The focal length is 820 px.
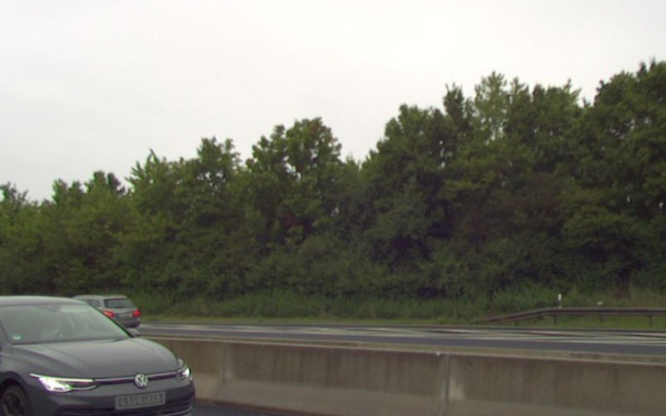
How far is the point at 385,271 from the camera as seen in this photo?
1795 inches

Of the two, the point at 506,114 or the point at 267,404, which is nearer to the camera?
the point at 267,404

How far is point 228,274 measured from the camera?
52864 millimetres

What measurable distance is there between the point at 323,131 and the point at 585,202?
1970 centimetres

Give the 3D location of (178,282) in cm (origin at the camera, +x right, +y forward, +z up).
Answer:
(-1034, 5502, -487)

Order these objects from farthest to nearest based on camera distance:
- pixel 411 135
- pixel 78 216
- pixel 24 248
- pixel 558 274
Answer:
pixel 24 248 > pixel 78 216 > pixel 411 135 > pixel 558 274

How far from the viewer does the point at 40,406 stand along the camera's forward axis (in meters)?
7.94

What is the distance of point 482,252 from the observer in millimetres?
43702

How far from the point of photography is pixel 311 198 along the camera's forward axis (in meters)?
61.0

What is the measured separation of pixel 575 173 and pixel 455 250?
728 centimetres

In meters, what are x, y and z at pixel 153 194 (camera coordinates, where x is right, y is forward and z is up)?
(-12.69, 58.69, 0.90)

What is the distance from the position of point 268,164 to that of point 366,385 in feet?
146

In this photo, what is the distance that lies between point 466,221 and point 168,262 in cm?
2218

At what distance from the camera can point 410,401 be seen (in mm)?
8457

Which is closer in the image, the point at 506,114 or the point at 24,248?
the point at 506,114

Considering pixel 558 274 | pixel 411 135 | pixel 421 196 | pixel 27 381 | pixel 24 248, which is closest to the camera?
pixel 27 381

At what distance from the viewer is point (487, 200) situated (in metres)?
45.8

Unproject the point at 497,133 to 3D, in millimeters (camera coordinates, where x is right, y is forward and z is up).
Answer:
(8515, 43153, 3746)

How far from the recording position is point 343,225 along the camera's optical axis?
50.9 meters

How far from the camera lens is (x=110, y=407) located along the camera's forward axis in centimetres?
846

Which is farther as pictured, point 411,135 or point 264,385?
point 411,135

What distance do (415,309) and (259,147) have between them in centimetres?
1818

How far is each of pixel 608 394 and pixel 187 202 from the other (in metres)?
50.3
